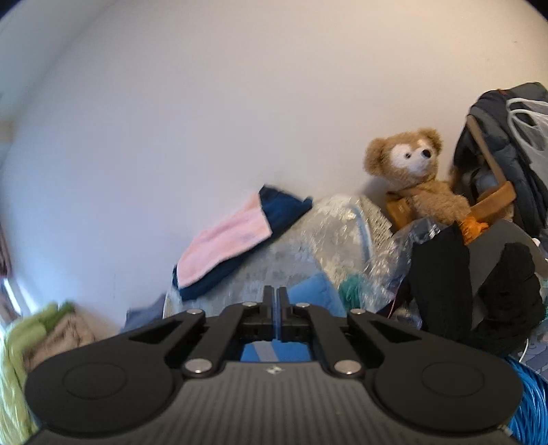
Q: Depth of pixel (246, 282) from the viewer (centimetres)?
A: about 68.9 centimetres
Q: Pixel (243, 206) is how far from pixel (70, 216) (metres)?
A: about 0.866 metres
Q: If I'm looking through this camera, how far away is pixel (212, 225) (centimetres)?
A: about 88.2 centimetres
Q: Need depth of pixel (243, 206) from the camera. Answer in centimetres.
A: about 86.6 centimetres
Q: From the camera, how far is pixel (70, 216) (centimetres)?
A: about 92.4 centimetres
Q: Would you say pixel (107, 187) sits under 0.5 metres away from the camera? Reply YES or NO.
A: NO
